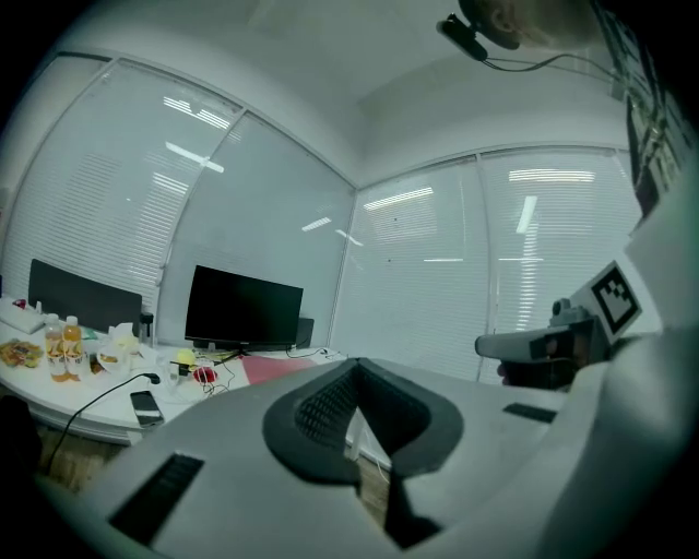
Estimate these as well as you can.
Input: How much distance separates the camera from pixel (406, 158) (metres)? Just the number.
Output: 1.31
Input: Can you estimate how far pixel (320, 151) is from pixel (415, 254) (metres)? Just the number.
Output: 1.25
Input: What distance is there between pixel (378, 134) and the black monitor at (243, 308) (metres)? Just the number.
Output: 2.29
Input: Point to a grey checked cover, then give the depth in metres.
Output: grey checked cover not found
